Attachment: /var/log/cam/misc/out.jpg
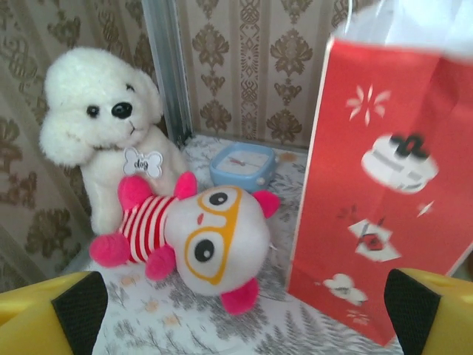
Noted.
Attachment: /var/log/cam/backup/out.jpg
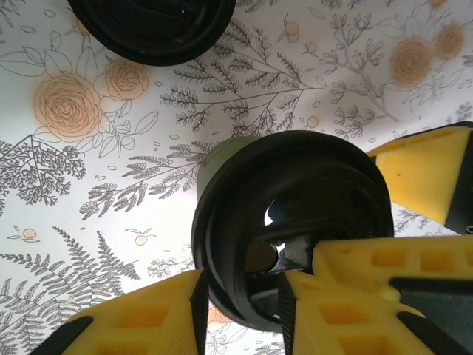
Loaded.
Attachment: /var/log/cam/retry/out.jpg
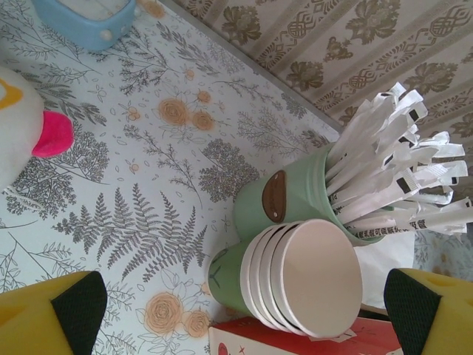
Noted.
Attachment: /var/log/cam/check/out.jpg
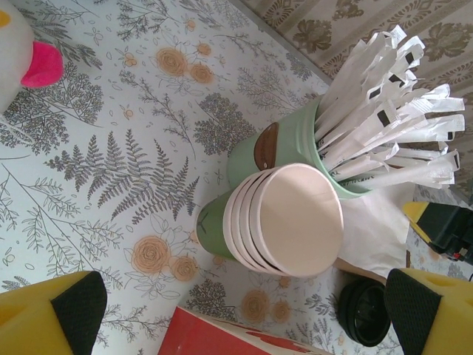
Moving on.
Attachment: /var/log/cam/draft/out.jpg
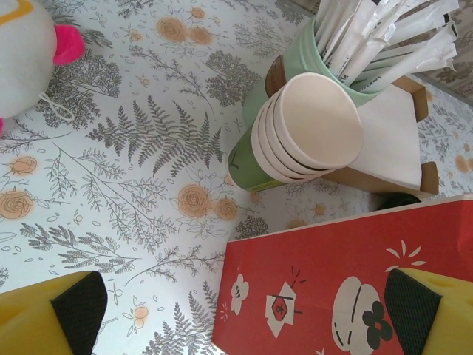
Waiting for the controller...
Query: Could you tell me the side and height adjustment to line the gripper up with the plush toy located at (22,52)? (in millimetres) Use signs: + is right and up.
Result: [-181, +62]
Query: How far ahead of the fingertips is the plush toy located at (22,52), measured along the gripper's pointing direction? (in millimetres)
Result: 187
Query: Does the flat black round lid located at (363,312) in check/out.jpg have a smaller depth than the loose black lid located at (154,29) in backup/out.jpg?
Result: no
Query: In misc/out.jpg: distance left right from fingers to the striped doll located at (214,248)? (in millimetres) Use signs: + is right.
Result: -26
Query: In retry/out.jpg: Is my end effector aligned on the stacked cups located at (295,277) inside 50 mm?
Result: no
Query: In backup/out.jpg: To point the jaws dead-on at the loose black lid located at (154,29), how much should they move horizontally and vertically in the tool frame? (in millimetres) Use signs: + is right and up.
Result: [-53, +77]
